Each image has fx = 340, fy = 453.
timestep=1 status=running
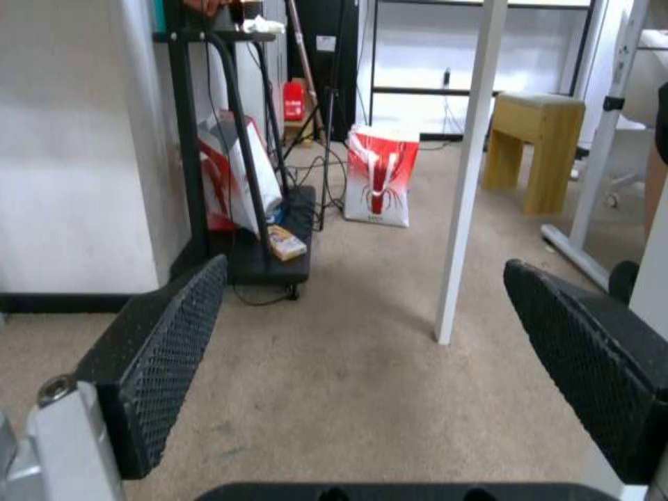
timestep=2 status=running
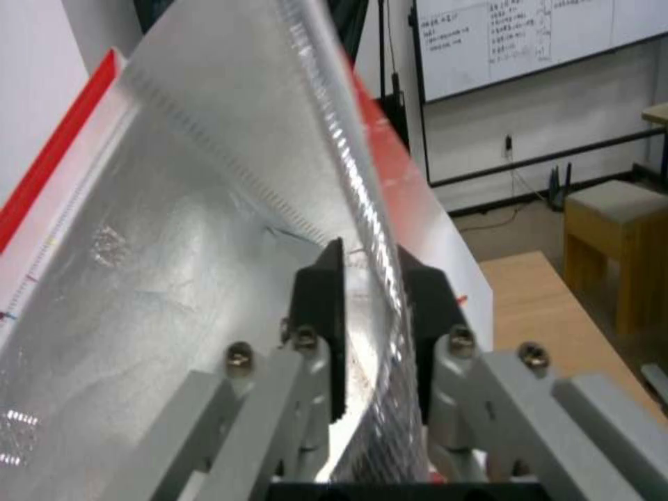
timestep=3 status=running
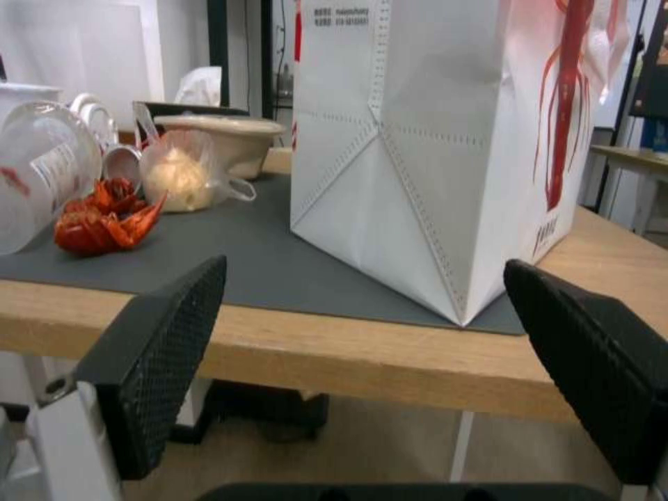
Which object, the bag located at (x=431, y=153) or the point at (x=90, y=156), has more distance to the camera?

point at (x=90, y=156)

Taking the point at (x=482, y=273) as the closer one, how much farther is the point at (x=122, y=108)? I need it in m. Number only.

0.58

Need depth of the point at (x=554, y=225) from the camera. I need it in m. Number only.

0.31

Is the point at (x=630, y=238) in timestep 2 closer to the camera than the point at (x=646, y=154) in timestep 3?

No

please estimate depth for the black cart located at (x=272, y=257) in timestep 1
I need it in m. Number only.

1.08

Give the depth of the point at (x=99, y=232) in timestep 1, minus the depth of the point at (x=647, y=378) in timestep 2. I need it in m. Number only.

-0.36

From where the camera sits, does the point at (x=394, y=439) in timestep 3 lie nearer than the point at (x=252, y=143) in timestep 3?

No

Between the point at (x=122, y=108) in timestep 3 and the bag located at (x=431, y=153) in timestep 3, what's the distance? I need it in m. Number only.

0.83

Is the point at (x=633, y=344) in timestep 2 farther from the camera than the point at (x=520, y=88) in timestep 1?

No

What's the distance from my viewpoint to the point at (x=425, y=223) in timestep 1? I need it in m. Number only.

1.52

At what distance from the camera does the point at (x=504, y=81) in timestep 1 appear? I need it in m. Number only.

2.78

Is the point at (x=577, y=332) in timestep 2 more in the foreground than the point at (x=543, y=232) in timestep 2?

Yes

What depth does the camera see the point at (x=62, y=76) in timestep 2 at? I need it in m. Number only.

0.68

